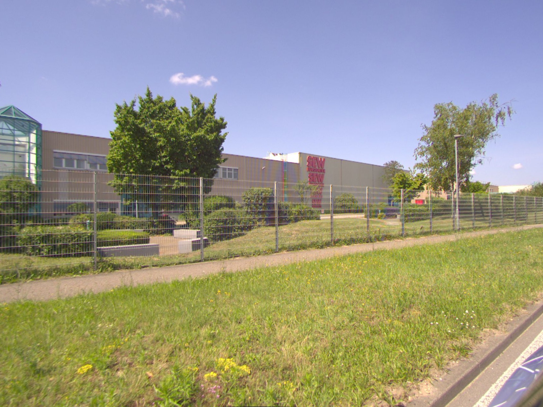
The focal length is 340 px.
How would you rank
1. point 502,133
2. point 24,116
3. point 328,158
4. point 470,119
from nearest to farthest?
point 502,133 < point 470,119 < point 24,116 < point 328,158

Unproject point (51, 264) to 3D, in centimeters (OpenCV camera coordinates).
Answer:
(-432, 115, 646)

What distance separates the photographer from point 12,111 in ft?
106

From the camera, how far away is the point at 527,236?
13.6 metres

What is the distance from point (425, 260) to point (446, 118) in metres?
19.1

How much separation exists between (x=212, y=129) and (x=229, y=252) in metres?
12.2

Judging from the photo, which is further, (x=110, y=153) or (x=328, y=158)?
(x=328, y=158)

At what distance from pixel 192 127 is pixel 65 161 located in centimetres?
3433

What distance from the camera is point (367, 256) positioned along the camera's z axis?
8408 mm

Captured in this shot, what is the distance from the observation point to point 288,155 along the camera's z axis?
69.8 metres

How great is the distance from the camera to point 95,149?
132 feet

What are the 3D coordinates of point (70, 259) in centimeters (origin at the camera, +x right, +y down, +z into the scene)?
(-481, 130, 789)

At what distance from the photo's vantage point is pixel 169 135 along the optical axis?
1810cm

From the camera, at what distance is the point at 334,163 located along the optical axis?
251 feet

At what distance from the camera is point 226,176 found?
179ft

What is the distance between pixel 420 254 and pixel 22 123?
43214 millimetres

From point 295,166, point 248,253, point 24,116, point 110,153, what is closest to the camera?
point 248,253

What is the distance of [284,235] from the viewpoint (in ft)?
39.7

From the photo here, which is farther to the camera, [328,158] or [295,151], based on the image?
[328,158]

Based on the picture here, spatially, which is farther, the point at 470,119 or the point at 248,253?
the point at 470,119

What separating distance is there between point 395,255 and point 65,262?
7808 millimetres

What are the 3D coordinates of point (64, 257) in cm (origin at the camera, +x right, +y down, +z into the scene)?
(-514, 128, 820)

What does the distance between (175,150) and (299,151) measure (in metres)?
51.2
